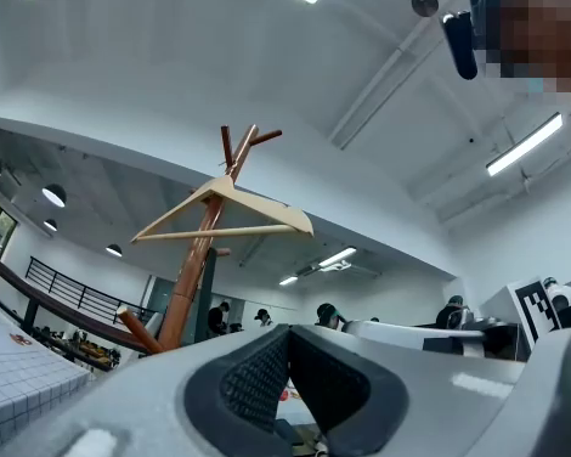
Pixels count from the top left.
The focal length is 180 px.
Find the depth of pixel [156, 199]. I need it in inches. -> 146.7
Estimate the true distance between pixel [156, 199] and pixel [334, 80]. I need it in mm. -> 4185
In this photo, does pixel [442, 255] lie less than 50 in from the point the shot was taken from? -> no
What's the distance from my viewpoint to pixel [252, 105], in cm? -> 192.4
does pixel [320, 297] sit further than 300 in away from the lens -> no
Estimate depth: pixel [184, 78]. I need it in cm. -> 171.6
